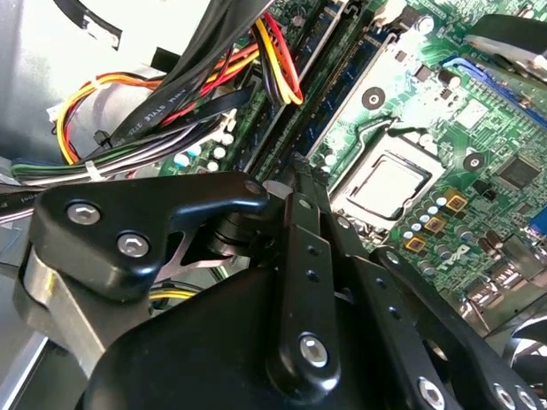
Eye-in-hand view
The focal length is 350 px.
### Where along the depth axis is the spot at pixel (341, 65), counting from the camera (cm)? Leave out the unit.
16.2

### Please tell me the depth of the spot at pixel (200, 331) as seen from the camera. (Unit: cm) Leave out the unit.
6.5

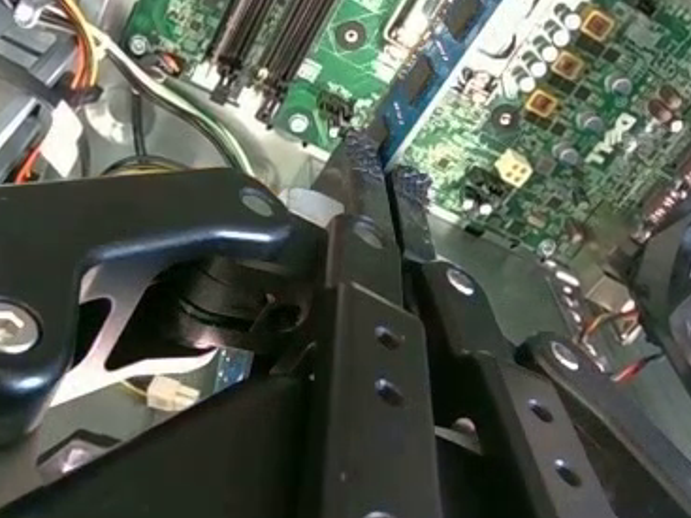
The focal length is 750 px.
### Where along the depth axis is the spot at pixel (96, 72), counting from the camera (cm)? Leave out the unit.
27.8

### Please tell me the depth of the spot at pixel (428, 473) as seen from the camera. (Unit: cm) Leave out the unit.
7.5

